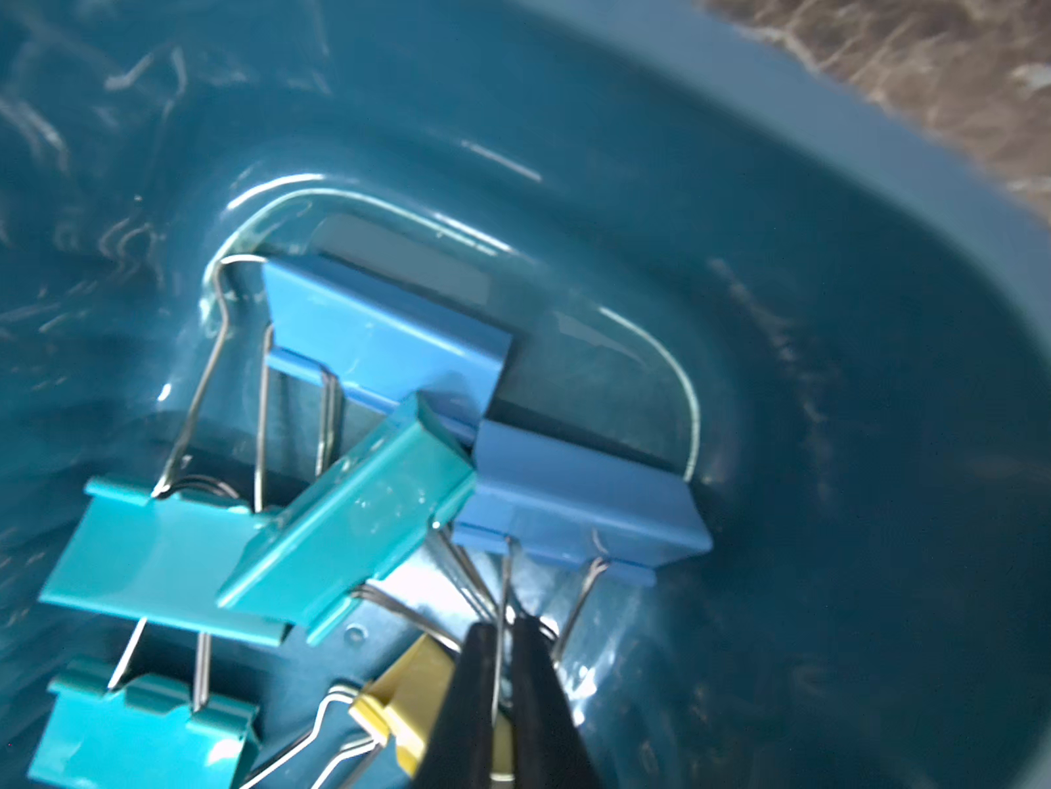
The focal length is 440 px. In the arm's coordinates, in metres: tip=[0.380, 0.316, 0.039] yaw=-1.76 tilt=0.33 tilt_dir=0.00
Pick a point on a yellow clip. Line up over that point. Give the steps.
Yellow clip: at (394, 708)
Going straight down, the gripper lands at: (503, 596)
Error right in the image: about -0.023 m
Error up in the image: about -0.016 m
Image right, in the arm's axes = (cos(yaw), sin(yaw)) = (cos(-1.76), sin(-1.76)) = (-0.188, -0.982)
Image up, in the arm's axes = (-sin(yaw), cos(yaw)) = (0.982, -0.188)
Move = error right * image right + error up * image up = -0.023 * (-0.188, -0.982) + (-0.016) * (0.982, -0.188) = (-0.011, 0.026) m
New position = tip + move = (0.380, 0.316) + (-0.011, 0.026) = (0.369, 0.342) m
Length of the move = sqrt((-0.011)^2 + 0.026^2) = 0.028 m
Lined up to begin with (within 0.02 m)? 0.028 >= 0.02, so no
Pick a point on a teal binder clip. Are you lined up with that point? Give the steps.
Teal binder clip: at (149, 557)
Going straight down, the gripper lands at: (503, 596)
Error right in the image: about -0.080 m
Error up in the image: about 0.014 m
Image right, in the arm's axes = (cos(yaw), sin(yaw)) = (cos(-1.76), sin(-1.76)) = (-0.188, -0.982)
Image up, in the arm's axes = (-sin(yaw), cos(yaw)) = (0.982, -0.188)
Move = error right * image right + error up * image up = -0.080 * (-0.188, -0.982) + 0.014 * (0.982, -0.188) = (0.029, 0.076) m
New position = tip + move = (0.380, 0.316) + (0.029, 0.076) = (0.409, 0.392) m
Length of the move = sqrt(0.029^2 + 0.076^2) = 0.081 m
Lined up (within 0.02 m)? 0.081 >= 0.02, so no
